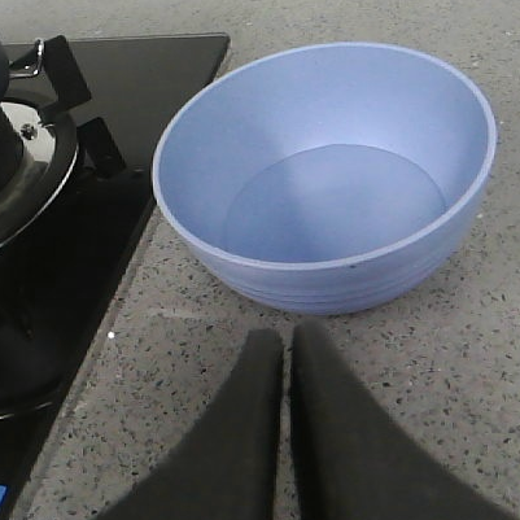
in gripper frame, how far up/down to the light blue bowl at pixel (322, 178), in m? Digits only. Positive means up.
-0.038
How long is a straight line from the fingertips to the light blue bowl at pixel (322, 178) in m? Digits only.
0.233
